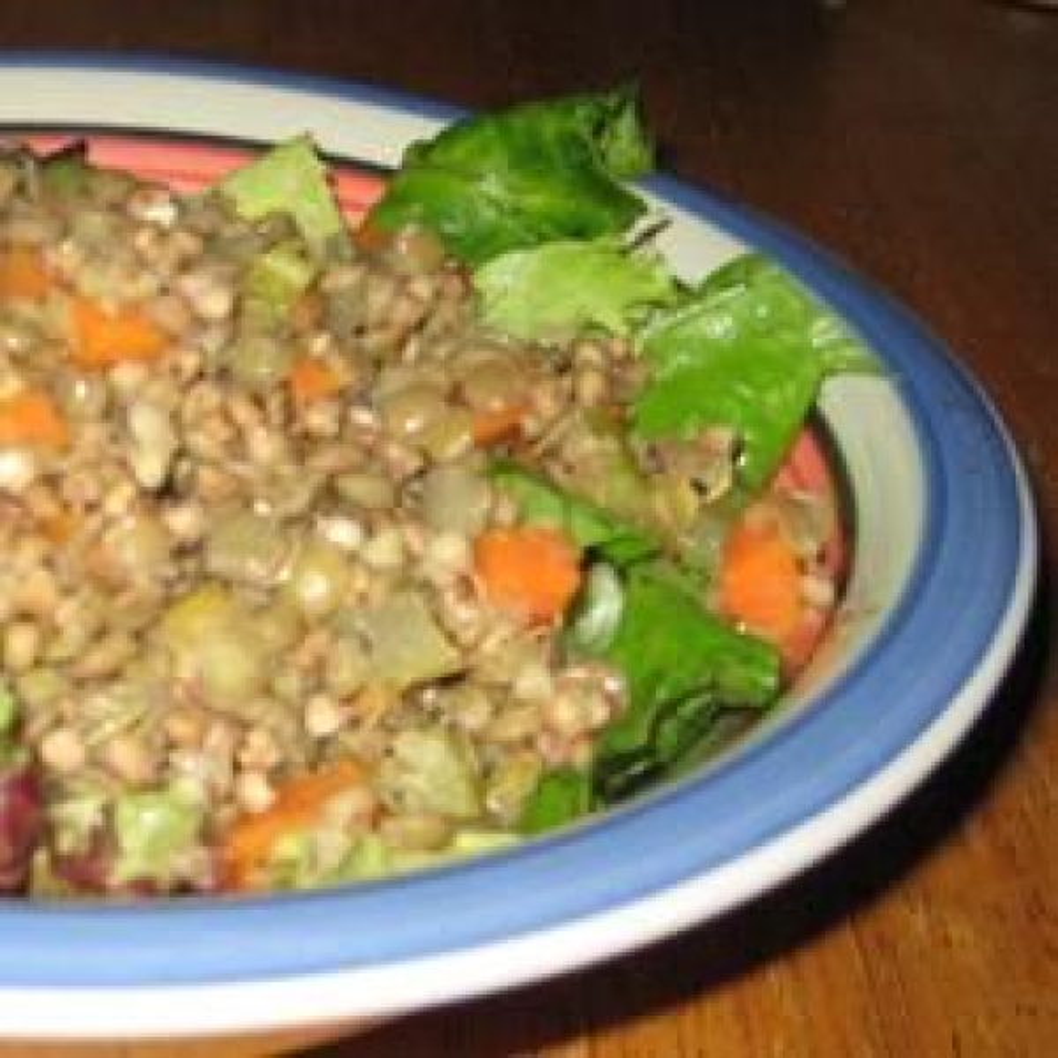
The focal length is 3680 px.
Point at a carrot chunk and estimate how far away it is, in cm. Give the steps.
Pixel: (284, 819)
Opposite edges: (223, 868), (357, 762)
Size in pixels = √((357 - 223)² + (868 - 762)²) = 171 px
Real size ≈ 2.2 cm
Distance = focal length × real size / size in pixels = 3680 × 2.2 / 171 = 47.3 cm
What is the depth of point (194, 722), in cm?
48.1
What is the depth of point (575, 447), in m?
0.538
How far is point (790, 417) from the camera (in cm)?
55.2
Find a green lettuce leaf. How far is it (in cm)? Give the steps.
Pixel: (522, 177)
Opposite edges: (371, 212), (649, 145)
Size in pixels = √((649 - 371)² + (212 - 145)²) = 286 px
Real size ≈ 4.6 cm
Distance = focal length × real size / size in pixels = 3680 × 4.6 / 286 = 59.2 cm
